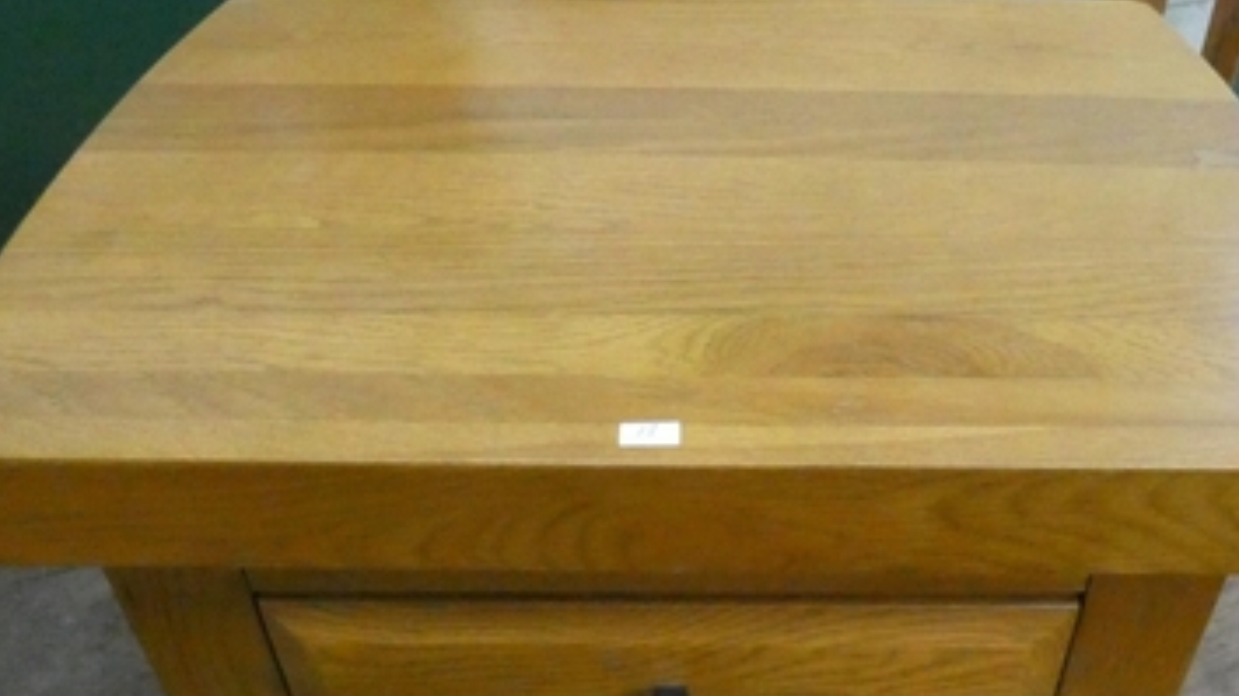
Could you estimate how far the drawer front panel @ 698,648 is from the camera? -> 0.787 m
